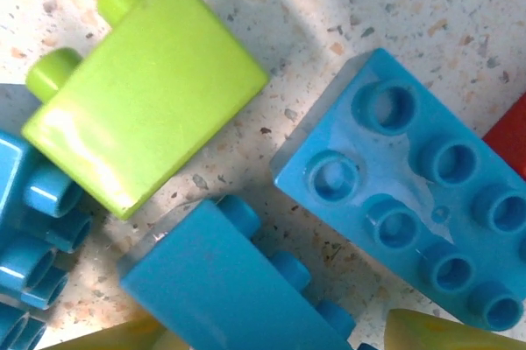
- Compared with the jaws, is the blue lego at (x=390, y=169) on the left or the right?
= right
